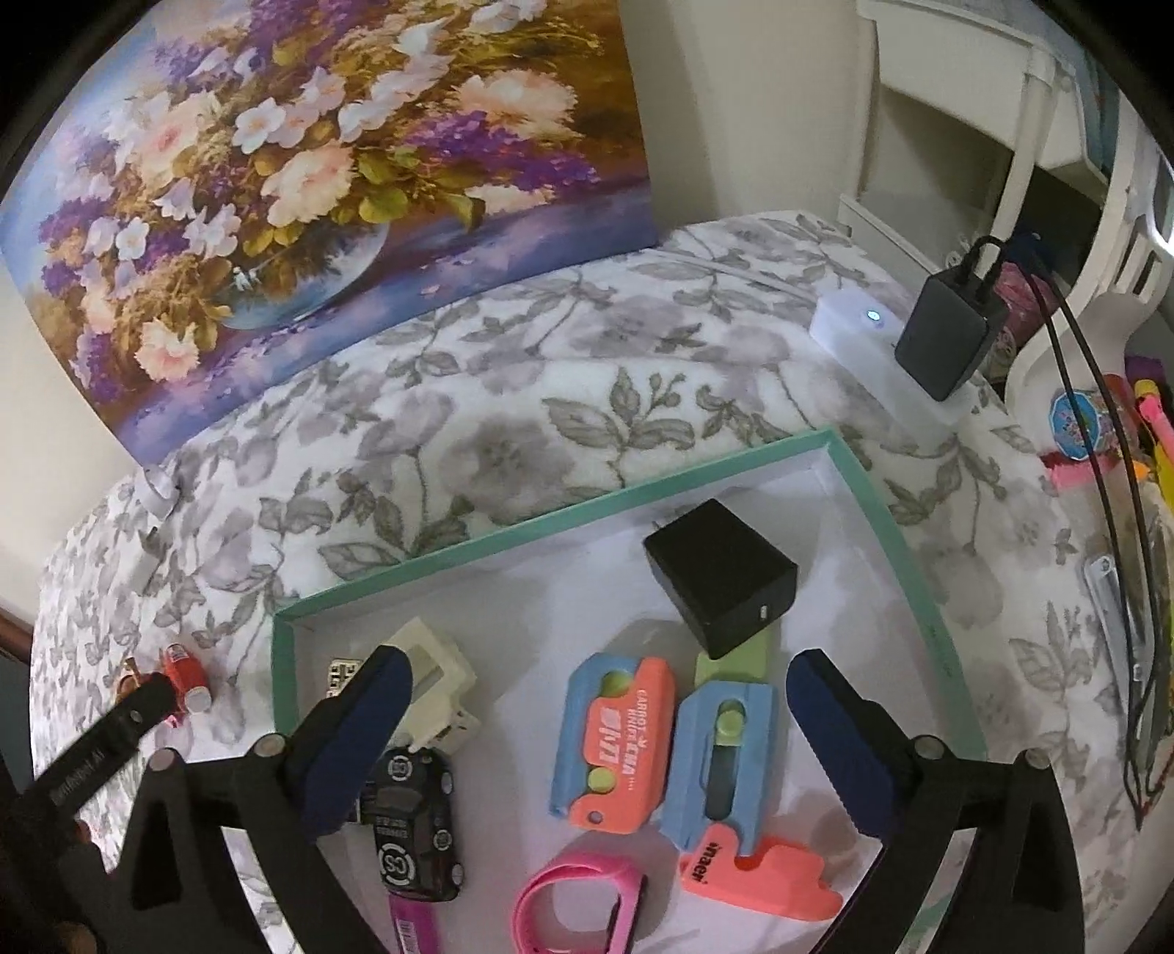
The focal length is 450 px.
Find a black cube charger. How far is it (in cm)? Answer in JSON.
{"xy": [723, 580], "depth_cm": 15.6}
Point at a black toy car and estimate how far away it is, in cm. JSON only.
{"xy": [415, 826], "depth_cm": 13.5}
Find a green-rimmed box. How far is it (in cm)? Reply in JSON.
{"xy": [876, 509], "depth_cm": 17.2}
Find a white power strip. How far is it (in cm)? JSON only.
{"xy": [859, 338], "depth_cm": 21.9}
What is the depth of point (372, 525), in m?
0.231
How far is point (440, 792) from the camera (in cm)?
15.5
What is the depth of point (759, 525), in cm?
20.0
